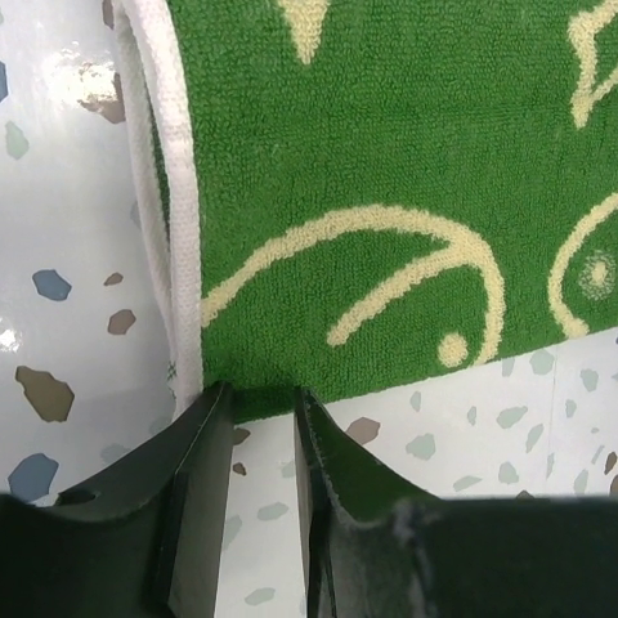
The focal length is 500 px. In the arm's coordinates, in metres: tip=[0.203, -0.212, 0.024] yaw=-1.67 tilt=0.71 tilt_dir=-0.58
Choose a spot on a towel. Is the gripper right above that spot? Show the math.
Towel: pixel (397, 192)
Where the gripper would land: (258, 392)
Gap right in the picture ≈ 0.041 m
Gap up in the picture ≈ 0.058 m
Picture right, in the arm's axes = (cos(yaw), sin(yaw)) = (cos(-1.67), sin(-1.67)) = (-0.099, -0.995)
Picture up, in the arm's axes = (-sin(yaw), cos(yaw)) = (0.995, -0.099)
Move = gap right × picture right + gap up × picture up = 0.041 × (-0.099, -0.995) + 0.058 × (0.995, -0.099) = (0.054, -0.047) m
Target = tip + move = (0.203, -0.212) + (0.054, -0.047) = (0.257, -0.259) m
Distance to move = √(0.054² + (-0.047)²) = 0.072 m
Lined up (within 0.02 m)? 0.072 ≥ 0.02, so no
